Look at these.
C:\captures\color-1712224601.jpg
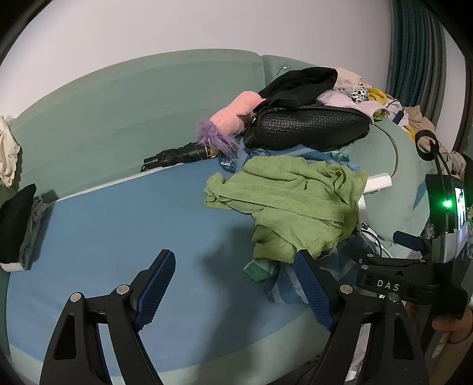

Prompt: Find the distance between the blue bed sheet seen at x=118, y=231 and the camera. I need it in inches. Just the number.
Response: 14.2

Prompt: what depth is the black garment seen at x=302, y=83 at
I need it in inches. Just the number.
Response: 20.5

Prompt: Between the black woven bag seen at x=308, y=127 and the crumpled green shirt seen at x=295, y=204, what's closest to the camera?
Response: crumpled green shirt

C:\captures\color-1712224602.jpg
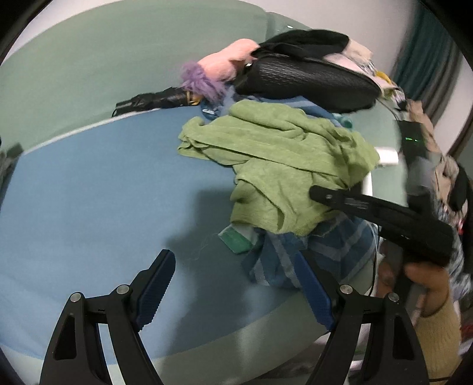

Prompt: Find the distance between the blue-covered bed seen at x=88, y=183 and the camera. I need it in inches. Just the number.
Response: 10.2

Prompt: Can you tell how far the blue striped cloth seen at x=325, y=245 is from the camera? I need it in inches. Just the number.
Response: 9.0

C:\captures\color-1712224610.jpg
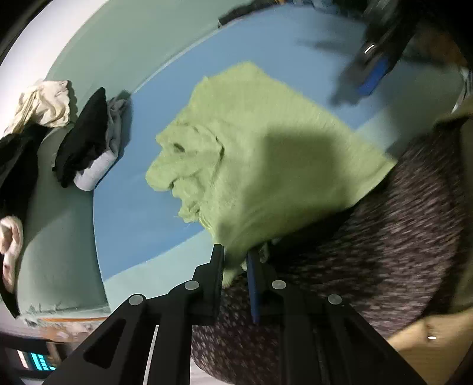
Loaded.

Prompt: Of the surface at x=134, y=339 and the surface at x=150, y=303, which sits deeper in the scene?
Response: surface at x=150, y=303

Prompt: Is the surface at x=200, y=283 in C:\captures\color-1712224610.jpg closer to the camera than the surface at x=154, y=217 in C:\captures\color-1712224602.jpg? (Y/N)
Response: Y

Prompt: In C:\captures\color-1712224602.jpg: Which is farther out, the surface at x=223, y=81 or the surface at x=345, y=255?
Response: surface at x=223, y=81

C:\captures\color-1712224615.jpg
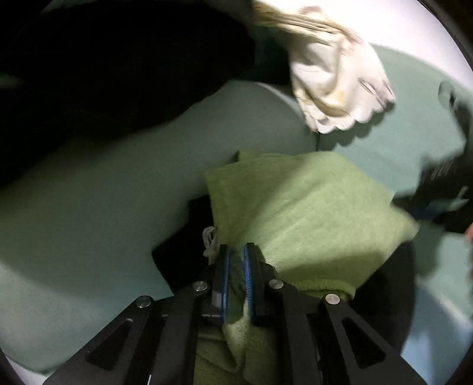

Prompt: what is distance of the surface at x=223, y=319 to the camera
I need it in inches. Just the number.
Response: 2.5

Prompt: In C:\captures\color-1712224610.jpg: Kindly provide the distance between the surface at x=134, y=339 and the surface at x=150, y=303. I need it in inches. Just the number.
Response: 0.9

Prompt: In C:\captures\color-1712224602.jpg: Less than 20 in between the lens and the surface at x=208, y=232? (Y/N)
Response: Y

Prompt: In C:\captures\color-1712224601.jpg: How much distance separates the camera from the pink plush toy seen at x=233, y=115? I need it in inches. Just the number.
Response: 20.0

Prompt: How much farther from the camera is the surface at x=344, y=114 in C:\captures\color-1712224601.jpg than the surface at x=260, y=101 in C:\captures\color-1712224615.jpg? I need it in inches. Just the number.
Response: 6.8

